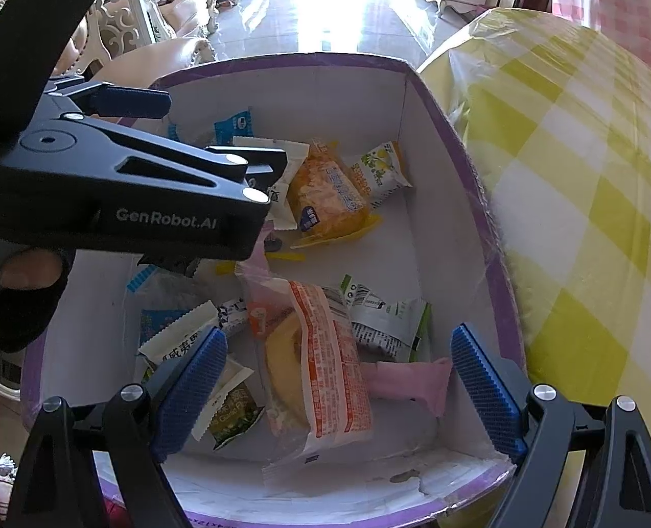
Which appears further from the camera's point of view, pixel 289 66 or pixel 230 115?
pixel 230 115

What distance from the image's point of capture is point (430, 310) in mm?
230

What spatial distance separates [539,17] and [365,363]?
2.171 ft

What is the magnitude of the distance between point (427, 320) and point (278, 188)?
0.512 feet

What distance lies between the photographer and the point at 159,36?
3.916 ft

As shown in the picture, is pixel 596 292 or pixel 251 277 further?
pixel 251 277

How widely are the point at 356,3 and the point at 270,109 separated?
2998mm

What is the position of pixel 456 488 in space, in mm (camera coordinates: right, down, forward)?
(51, 93, 96)

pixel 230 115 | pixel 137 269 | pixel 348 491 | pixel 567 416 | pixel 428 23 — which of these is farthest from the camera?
pixel 428 23

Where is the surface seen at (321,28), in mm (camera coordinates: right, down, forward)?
(-52, -1755, 1873)

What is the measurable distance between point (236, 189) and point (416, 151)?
0.204 m

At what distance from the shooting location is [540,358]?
0.351 feet

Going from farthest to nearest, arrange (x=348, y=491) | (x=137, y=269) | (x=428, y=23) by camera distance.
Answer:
1. (x=428, y=23)
2. (x=137, y=269)
3. (x=348, y=491)

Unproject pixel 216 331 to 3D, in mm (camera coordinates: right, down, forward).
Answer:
(-38, 24, 104)

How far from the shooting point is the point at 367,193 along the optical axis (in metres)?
0.275

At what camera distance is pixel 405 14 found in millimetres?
2084

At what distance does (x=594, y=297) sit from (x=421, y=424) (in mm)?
143

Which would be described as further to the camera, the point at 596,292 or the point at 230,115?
the point at 230,115

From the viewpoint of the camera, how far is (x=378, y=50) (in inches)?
66.65

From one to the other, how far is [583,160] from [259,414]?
289 mm

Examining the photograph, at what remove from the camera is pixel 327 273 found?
0.253m

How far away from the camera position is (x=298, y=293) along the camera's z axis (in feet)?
0.634

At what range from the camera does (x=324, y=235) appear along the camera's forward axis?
0.246 m
